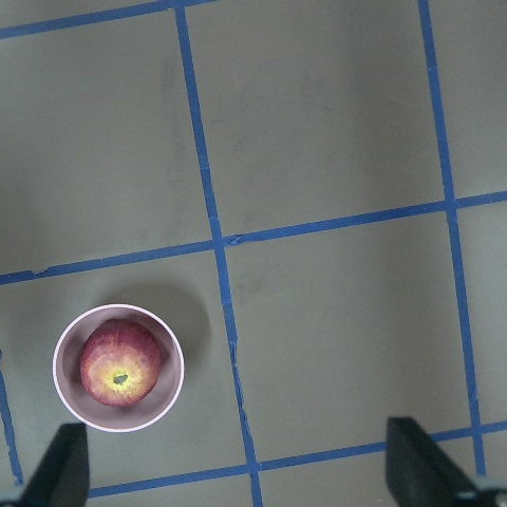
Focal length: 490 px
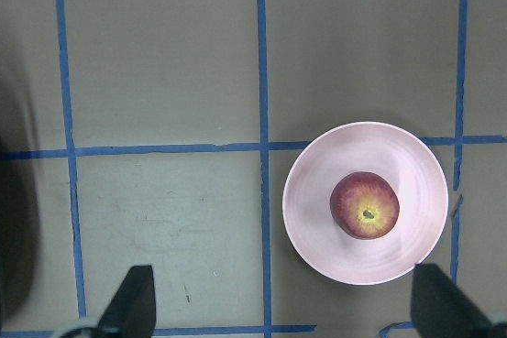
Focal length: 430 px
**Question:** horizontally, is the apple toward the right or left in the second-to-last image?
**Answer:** Left.

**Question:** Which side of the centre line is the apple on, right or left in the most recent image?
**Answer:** Right.

